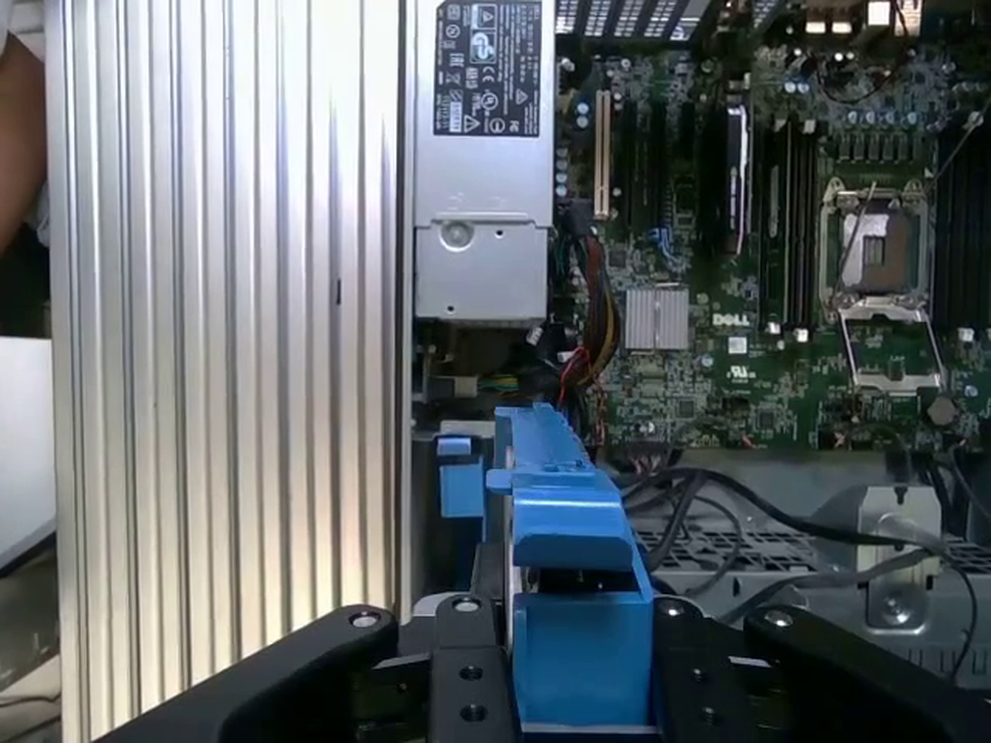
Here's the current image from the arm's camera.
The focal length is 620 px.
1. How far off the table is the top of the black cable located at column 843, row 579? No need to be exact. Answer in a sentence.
Measured up from the table, the highest point of the black cable located at column 843, row 579 is at 14 centimeters.
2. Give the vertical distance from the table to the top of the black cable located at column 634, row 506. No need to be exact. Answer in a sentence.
The top of the black cable located at column 634, row 506 is 2 centimeters above the table.
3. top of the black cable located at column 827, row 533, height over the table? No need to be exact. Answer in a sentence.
Measured up from the table, the highest point of the black cable located at column 827, row 533 is at 11 centimeters.
